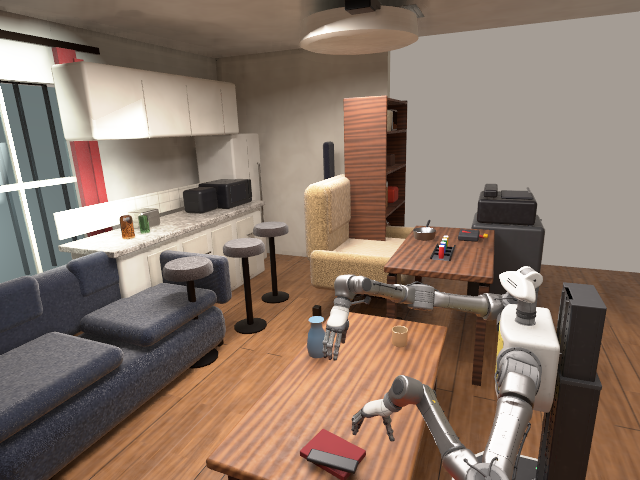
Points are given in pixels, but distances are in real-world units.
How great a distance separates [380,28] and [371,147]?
110.4 cm

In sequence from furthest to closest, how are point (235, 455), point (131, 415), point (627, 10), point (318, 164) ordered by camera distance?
point (318, 164) > point (627, 10) > point (131, 415) > point (235, 455)

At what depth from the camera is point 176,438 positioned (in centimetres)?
239.6

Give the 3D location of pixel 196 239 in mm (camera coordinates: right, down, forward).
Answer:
(-1176, -5, 3867)

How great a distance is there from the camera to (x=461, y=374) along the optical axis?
2914mm

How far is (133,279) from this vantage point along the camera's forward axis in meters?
3.232

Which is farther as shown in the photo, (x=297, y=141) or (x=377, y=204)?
(x=297, y=141)

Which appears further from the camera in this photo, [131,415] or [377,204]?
[377,204]

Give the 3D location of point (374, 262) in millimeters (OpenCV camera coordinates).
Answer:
(442, 183, 3298)

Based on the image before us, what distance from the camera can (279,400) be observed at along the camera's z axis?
6.566ft

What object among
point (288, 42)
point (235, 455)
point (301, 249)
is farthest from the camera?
point (301, 249)

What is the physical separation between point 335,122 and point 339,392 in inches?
146.62

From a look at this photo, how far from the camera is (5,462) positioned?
6.156 feet

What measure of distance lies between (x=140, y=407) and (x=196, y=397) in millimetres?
355

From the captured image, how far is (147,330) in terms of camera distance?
268.0cm

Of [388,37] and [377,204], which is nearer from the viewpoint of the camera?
[388,37]

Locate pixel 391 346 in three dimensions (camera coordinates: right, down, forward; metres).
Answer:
(0.432, 0.644, 2.456)

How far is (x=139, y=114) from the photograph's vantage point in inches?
131.91

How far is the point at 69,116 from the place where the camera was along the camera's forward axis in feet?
9.978

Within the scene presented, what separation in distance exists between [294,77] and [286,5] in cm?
187.7

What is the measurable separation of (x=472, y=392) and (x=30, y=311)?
2894mm

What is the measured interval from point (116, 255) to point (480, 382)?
2.758 m

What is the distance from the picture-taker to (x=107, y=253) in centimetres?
303.2
